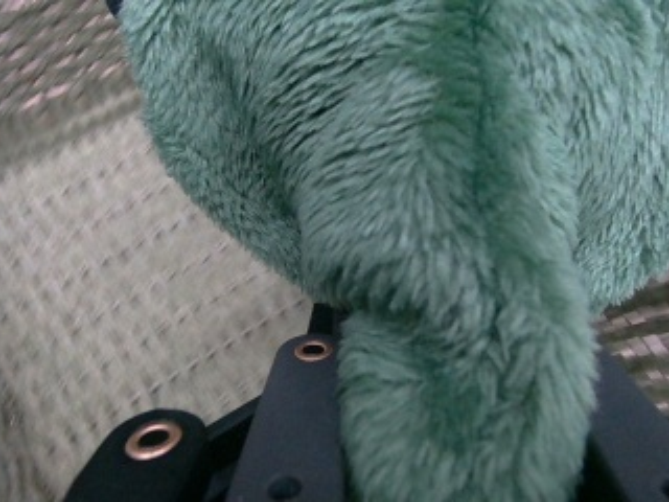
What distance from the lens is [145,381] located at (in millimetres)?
243

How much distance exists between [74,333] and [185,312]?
2.28 inches

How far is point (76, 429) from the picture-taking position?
237mm

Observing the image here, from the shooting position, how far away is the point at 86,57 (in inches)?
11.21

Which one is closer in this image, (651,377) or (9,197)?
(651,377)

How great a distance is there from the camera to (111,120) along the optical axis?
292 mm

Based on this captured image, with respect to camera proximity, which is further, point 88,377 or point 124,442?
point 88,377

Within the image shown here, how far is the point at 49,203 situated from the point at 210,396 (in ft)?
0.49

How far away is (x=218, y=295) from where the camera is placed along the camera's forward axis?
0.839 feet

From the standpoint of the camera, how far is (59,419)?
24.0cm

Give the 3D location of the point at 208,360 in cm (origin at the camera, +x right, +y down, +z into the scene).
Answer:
(-6.6, 5.8, 24.5)

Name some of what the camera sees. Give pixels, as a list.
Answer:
- plush toy [456,199]

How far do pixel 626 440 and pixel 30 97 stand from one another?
0.34m

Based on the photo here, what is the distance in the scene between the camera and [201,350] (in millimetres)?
247

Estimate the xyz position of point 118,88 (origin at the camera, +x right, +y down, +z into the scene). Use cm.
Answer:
(-13.5, -10.2, 29.8)

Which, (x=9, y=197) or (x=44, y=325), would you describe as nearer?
(x=44, y=325)

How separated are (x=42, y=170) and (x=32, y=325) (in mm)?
92

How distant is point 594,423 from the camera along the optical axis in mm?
59
